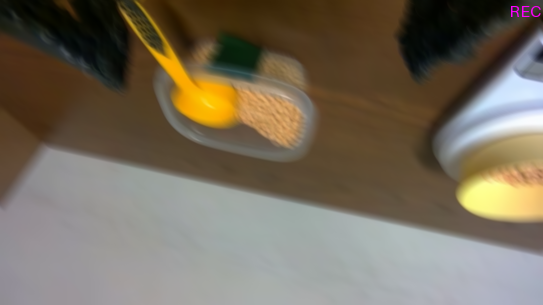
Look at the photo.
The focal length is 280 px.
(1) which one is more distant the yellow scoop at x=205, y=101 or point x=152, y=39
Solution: the yellow scoop at x=205, y=101
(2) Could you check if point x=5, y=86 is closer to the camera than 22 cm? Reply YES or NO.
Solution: NO
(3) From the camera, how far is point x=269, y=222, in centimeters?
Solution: 58.8 cm
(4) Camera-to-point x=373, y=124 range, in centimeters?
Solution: 35.6 cm
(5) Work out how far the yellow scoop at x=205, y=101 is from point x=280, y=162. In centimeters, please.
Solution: 22.7 cm
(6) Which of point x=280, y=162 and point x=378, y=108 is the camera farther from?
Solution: point x=280, y=162
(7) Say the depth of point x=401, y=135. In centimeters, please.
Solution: 36.2 cm
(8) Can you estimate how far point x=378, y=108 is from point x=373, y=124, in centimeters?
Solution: 3.1 cm
